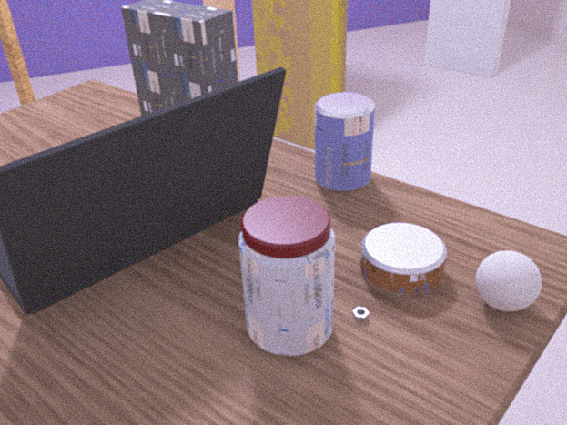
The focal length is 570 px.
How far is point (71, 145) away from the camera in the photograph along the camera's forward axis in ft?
1.537

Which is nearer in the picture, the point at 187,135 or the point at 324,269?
the point at 324,269

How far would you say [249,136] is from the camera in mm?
629

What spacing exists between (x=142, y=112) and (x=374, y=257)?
1.638 feet

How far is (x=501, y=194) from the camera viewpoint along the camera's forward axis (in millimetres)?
2291

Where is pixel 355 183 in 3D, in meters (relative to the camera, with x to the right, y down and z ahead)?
(0.092, -0.037, 0.743)

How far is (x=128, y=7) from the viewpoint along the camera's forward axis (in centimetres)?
81.6

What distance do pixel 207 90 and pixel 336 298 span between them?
0.363 metres

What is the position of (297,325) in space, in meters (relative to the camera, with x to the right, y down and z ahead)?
(0.011, 0.097, 0.494)

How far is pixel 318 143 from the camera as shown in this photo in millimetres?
732

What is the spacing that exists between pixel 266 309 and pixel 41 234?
0.707ft

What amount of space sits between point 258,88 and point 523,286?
0.313 metres

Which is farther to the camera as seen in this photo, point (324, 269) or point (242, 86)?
point (242, 86)

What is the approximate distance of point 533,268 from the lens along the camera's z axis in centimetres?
53.7

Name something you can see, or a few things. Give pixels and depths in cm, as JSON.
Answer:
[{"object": "ball", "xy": [508, 280], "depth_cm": 53.0}, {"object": "laptop", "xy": [126, 191], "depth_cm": 55.0}, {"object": "box", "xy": [178, 51], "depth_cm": 78.6}, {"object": "can", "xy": [343, 141], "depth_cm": 70.8}]

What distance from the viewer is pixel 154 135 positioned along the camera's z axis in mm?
525

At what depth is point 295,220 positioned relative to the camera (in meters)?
0.478
